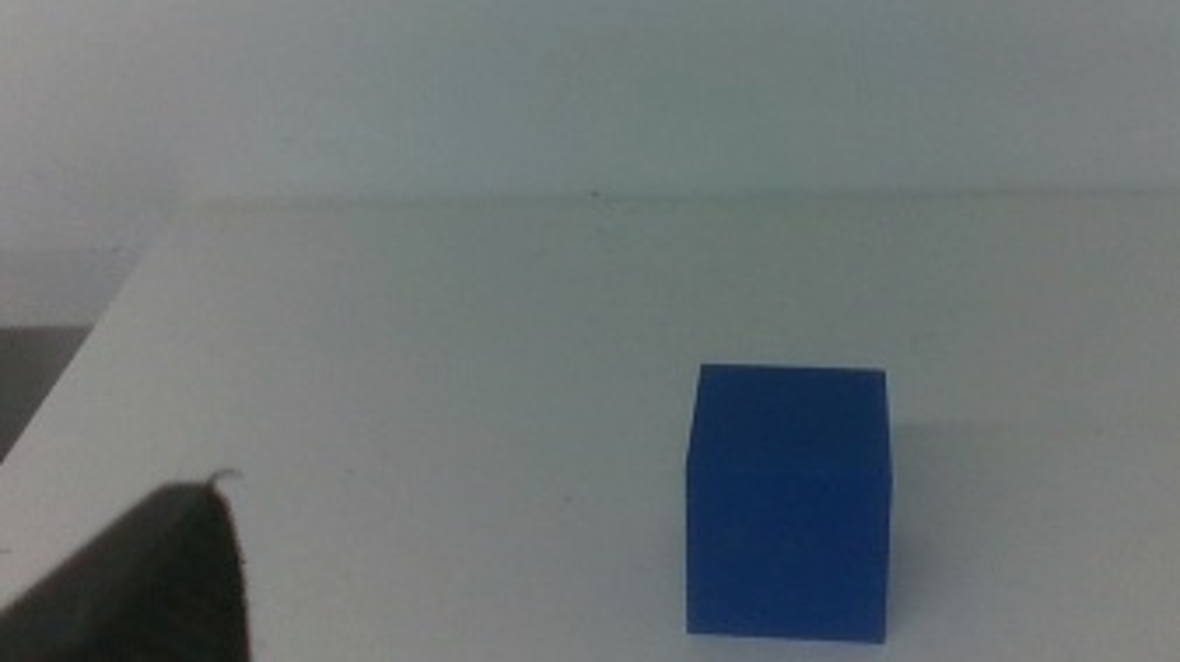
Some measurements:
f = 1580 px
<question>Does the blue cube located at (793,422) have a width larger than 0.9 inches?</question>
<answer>yes</answer>
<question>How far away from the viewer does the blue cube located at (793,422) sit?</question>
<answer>15.7 inches</answer>
